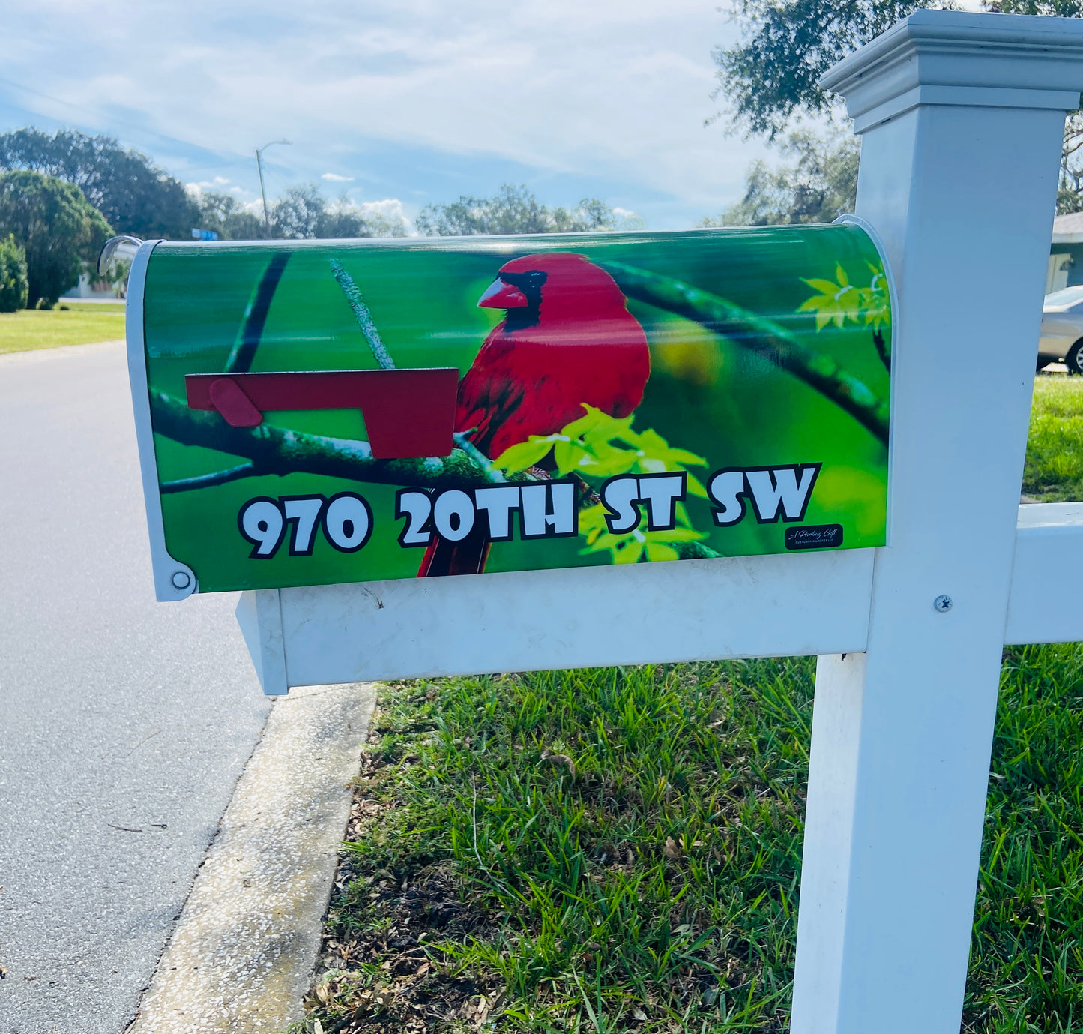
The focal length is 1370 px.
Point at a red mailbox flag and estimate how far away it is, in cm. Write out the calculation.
Position in the image: (372, 392)
Opposite edges: (184, 384), (453, 414)
Apparent size = √((453 − 184)² + (414 − 384)²) = 271 px
Real size ≈ 17.2 cm
Distance = focal length × real size ÷ apparent size = 1370 × 17.2 ÷ 271 = 87.0 cm
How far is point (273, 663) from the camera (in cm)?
93.7
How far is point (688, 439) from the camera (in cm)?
90.0
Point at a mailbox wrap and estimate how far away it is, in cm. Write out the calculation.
Position in the image: (508, 403)
Opposite edges: (140, 424), (887, 386)
Apparent size = √((887 − 140)² + (424 − 386)²) = 748 px
Real size ≈ 48.8 cm
Distance = focal length × real size ÷ apparent size = 1370 × 48.8 ÷ 748 = 89.4 cm
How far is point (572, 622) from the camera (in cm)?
95.0
